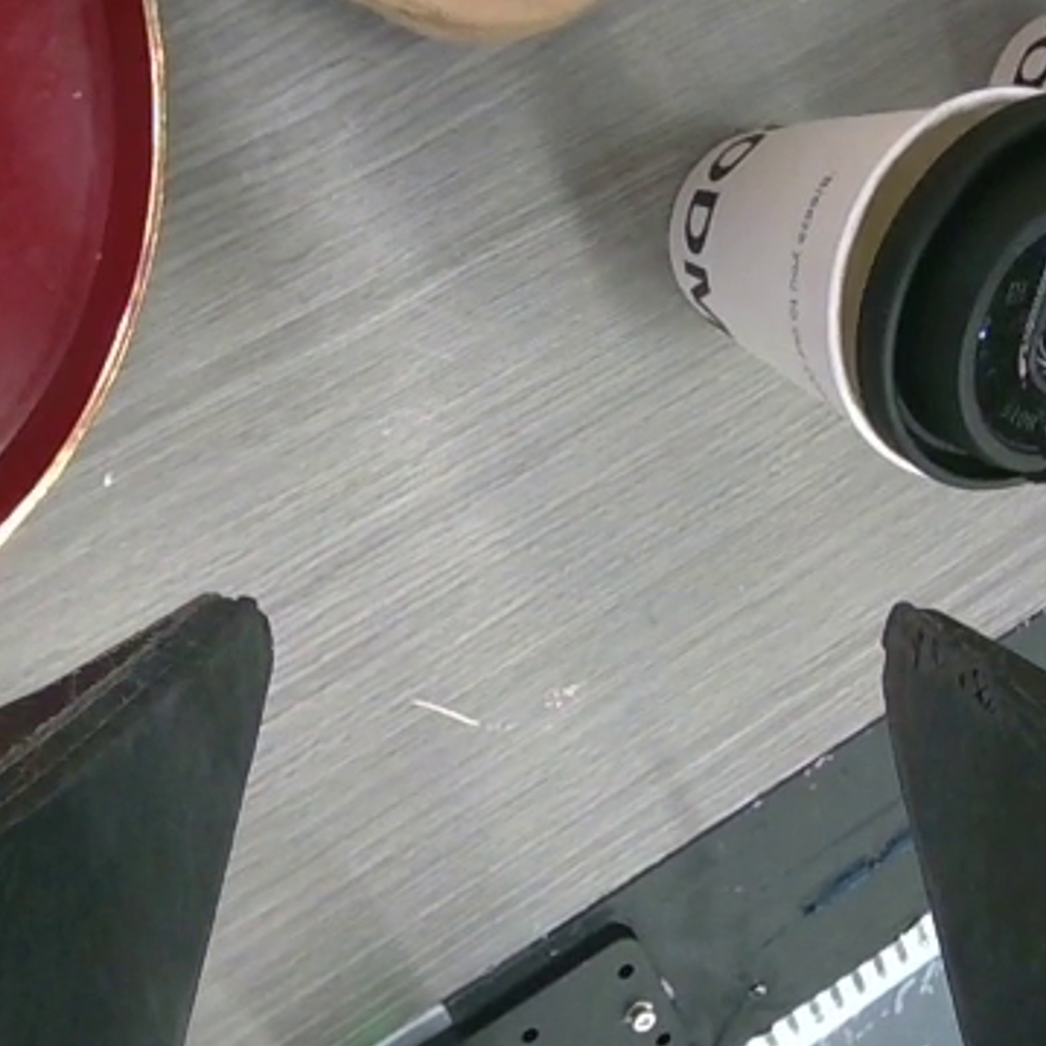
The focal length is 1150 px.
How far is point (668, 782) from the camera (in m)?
0.405
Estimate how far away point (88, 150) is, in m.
0.270
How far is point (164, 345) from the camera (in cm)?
29.9
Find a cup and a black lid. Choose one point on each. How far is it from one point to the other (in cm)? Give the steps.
Cup: at (907, 263), depth ≈ 22.3 cm
Black lid: at (997, 374), depth ≈ 23.4 cm
Difference in the image plane ≈ 3.0 cm
Depth difference = 23.4 − 22.3 = 1.1 cm
Total distance = √(difference in the image plane² + depth difference²) = √(3.0² + 1.1²) = 3.2 cm
